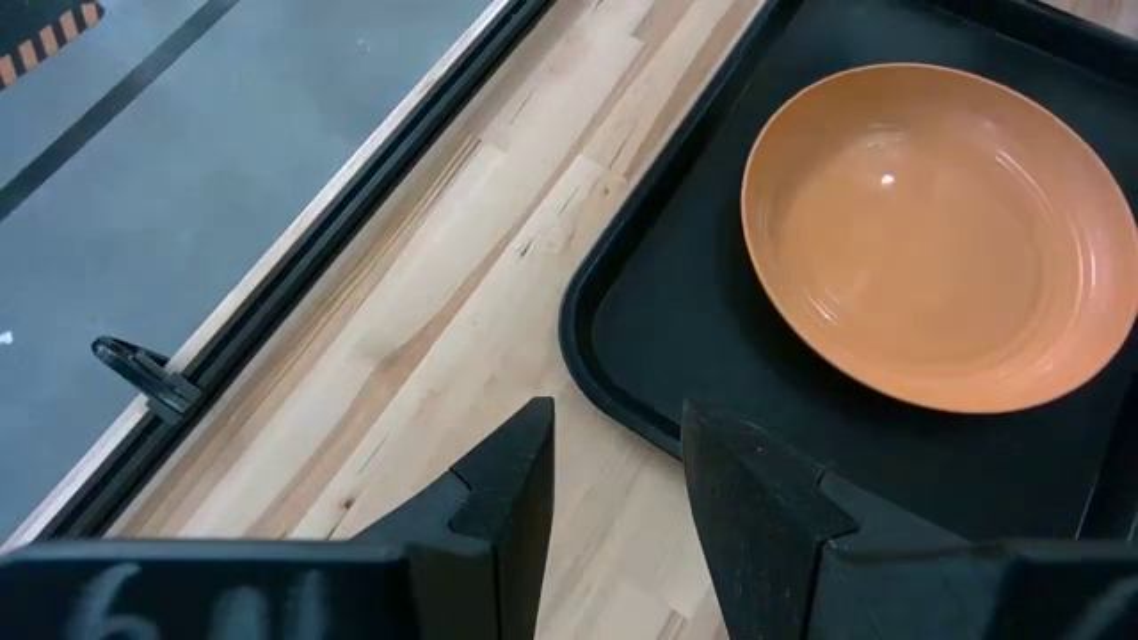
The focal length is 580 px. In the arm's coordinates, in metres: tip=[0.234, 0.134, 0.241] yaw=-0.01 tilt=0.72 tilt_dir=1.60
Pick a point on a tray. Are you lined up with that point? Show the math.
Tray: pixel (678, 335)
Where the gripper would land if lowered straight down: (603, 513)
Offset right in the image ≈ 0.051 m
Offset up in the image ≈ 0.112 m
Image right, in the arm's axes = (cos(yaw), sin(yaw)) = (cos(-0.01), sin(-0.01)) = (1.000, -0.010)
Image up, in the arm's axes = (-sin(yaw), cos(yaw)) = (0.010, 1.000)
Move = offset right · image right + offset up · image up = 0.051 · (1.000, -0.010) + 0.112 · (0.010, 1.000) = (0.052, 0.111) m
New position = tip + move = (0.234, 0.134) + (0.052, 0.111) = (0.286, 0.245) m
Distance to move = √(0.052² + 0.111²) = 0.123 m
Lined up (within 0.02 m)? 0.123 ≥ 0.02, so no
